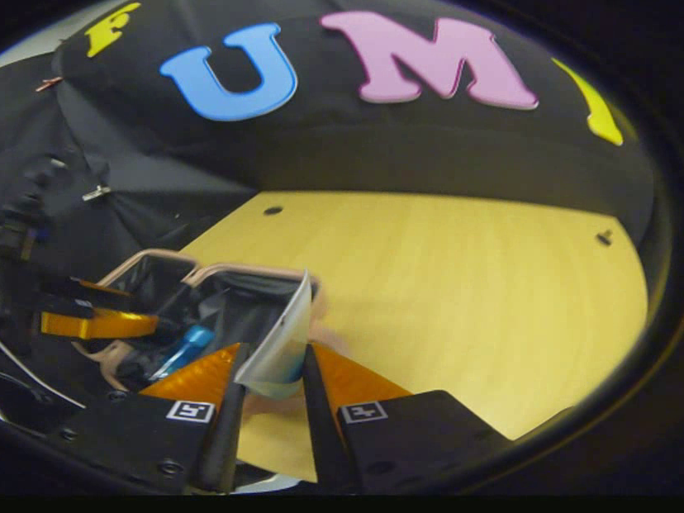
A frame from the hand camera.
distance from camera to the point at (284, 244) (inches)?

approx. 21.3 in

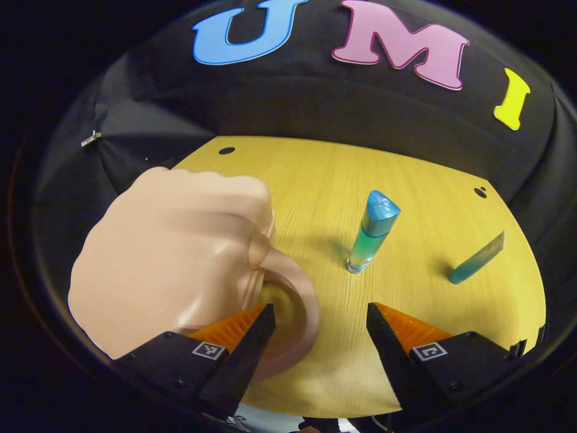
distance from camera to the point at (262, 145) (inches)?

approx. 24.4 in

